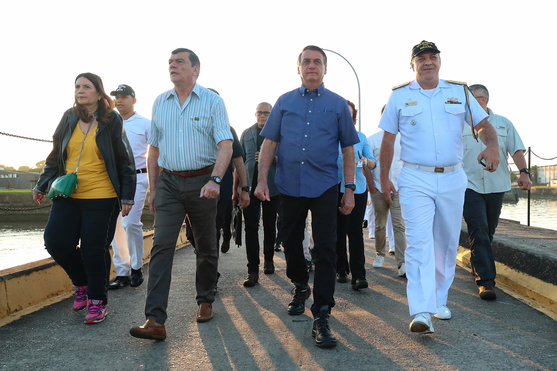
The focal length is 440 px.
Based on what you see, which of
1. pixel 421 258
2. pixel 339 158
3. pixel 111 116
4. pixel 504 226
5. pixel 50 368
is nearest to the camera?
pixel 50 368

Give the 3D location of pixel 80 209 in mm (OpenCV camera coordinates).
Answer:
(-1792, 222, 3992)

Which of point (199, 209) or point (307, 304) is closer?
point (199, 209)

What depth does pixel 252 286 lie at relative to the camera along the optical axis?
17.4ft

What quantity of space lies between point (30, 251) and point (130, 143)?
9811mm

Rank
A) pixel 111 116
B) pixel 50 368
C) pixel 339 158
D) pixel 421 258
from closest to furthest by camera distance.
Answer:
pixel 50 368
pixel 421 258
pixel 111 116
pixel 339 158

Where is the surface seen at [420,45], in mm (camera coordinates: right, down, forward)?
(1230, -1220, 3830)

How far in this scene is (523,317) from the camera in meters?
3.83

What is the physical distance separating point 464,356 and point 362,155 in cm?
296

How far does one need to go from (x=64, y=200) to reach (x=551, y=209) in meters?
28.8

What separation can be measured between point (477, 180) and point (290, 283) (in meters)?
2.50

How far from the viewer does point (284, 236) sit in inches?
154

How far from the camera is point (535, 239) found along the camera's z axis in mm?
6156

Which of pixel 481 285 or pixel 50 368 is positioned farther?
pixel 481 285

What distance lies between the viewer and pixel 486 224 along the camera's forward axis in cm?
481

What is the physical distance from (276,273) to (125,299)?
2.25 metres

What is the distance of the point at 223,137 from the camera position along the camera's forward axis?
3.79 meters

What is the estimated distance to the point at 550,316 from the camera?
386 centimetres

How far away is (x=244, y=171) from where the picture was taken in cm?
445

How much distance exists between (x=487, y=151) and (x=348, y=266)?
8.66ft

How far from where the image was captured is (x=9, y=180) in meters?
56.7

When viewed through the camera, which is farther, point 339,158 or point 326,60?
point 339,158

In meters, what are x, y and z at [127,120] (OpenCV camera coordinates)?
(-1.93, -0.83, 5.62)
